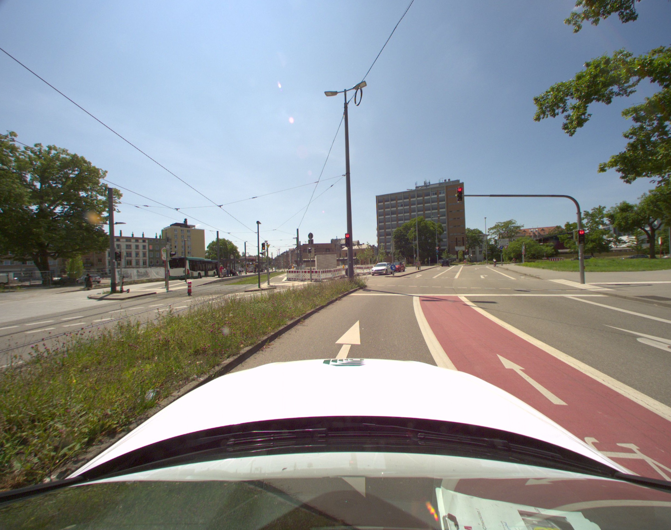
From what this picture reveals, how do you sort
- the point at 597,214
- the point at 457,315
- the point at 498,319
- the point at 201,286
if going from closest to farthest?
the point at 498,319, the point at 457,315, the point at 201,286, the point at 597,214

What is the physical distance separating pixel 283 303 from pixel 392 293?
639 cm

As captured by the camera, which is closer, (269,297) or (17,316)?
(269,297)

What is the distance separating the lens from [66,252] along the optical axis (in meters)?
38.4

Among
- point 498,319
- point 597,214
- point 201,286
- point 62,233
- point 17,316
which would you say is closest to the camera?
point 498,319

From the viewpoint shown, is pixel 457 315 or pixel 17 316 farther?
pixel 17 316

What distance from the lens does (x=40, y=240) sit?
3319 centimetres

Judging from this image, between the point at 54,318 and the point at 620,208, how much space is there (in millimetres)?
65180

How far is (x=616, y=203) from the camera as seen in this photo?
1621 inches

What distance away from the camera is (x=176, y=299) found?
1360 centimetres

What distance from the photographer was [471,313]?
739 centimetres

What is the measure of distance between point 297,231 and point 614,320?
35.6 meters

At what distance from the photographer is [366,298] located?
10.6 meters

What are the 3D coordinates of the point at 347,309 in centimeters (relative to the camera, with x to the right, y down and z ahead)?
(22, 151, 828)

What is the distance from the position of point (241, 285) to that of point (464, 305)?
745 inches

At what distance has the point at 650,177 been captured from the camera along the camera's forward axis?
13832mm

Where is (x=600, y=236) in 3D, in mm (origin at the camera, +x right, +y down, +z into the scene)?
(71794, -7300, 69144)

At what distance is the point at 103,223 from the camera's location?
56.3ft

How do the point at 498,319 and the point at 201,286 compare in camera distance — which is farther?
the point at 201,286

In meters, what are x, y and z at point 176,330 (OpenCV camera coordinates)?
(-3.31, 1.33, 5.07)

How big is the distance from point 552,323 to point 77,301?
21501mm

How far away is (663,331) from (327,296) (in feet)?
28.1

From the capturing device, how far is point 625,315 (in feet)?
22.4
